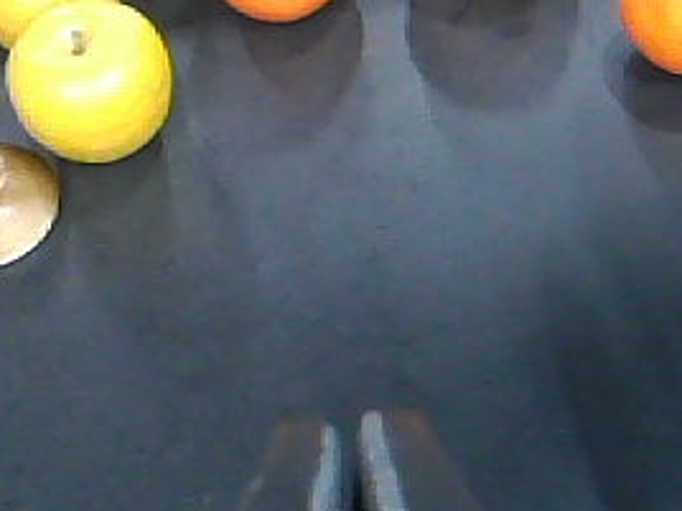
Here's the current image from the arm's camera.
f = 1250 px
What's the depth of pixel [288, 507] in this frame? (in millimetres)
97 millimetres
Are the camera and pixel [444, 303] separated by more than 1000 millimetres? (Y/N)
N
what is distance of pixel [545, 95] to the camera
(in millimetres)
664 millimetres
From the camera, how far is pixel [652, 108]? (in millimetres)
653 millimetres
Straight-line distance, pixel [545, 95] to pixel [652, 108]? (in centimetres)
5.5 centimetres
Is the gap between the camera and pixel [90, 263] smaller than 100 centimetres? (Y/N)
Y
